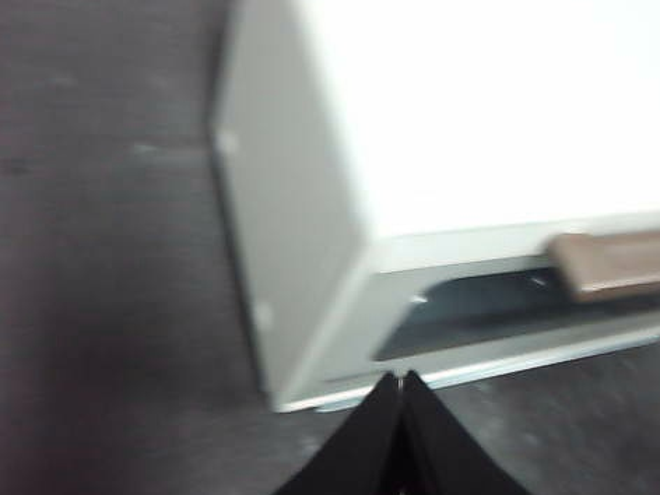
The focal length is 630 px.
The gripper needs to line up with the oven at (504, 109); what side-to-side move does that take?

For the oven at (504, 109): 4 centimeters right.

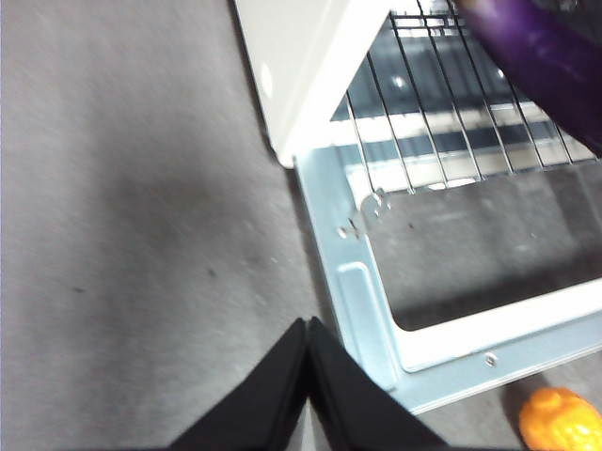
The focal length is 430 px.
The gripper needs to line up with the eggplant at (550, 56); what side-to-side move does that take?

For the eggplant at (550, 56): 15 centimeters right.

